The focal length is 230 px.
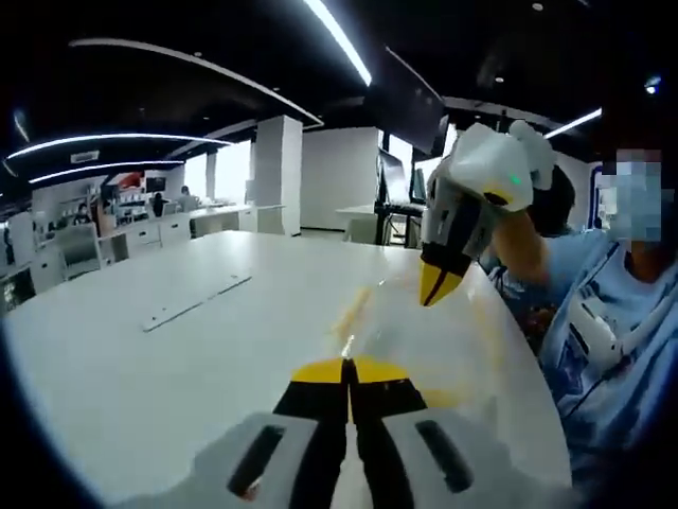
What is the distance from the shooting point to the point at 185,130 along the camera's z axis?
3462 mm

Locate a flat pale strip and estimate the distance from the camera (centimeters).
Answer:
(196, 302), 35.0 centimeters

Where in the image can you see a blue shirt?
(614, 318)

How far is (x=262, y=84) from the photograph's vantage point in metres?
2.509

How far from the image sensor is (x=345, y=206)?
15.663 feet

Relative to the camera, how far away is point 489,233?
192mm

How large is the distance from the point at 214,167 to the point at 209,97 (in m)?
2.933

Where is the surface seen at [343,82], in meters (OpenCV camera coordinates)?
(-0.011, -2.706, 2.793)

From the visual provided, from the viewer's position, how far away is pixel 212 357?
0.739 feet

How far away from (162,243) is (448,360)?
245.1cm

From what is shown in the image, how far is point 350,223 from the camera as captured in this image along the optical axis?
2.677m

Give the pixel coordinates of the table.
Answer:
[159,371]

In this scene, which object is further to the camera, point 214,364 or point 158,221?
point 158,221

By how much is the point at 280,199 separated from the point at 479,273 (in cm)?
408.7

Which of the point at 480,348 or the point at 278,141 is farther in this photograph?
the point at 278,141

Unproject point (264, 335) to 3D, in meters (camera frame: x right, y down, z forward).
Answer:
(-0.113, 0.116, 0.287)

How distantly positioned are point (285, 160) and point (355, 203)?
67.35 inches

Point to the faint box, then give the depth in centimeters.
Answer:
[424,339], 28.5 centimeters

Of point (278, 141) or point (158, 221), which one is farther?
point (278, 141)

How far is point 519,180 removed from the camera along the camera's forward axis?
11.8cm

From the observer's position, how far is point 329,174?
470.8cm
